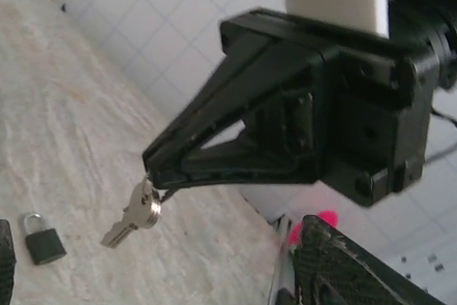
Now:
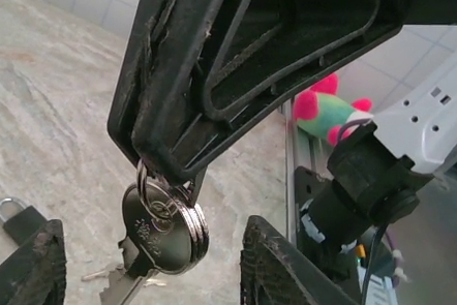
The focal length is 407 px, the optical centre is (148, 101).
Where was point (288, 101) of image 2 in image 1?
[286, 224]
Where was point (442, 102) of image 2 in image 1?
[435, 269]
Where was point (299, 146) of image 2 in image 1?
[286, 268]
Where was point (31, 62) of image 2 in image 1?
[82, 104]
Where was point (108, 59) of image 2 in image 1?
[144, 126]
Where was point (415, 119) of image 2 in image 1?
[410, 278]
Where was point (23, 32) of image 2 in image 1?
[82, 75]
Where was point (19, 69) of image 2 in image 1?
[71, 106]
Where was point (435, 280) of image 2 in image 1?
out of view
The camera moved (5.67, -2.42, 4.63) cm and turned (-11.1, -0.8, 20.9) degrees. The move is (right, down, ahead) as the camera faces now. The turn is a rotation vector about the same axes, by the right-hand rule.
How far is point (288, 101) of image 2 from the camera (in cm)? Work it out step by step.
Same point in image 1: (286, 224)
Lens distortion: small
Corrected for the turn = (286, 224) rotated by (11.1, 0.8, -20.9) degrees = (309, 88)
Disparity in x = 309 - 288 = 21 px
Pixels from centre = 309 - 148 = 161 px
Depth = (focal length * move right - pixels from centre * move ahead) / disparity = (407 * 5.67 - 161 * 4.63) / 21 = (2307.69 - 745.43) / 21 = 1562.26 / 21 = 74.4 cm
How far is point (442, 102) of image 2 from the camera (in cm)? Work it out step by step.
Same point in image 1: (435, 269)
Lens distortion: too large to triangulate
Depth by eye ≈ 36.1 cm
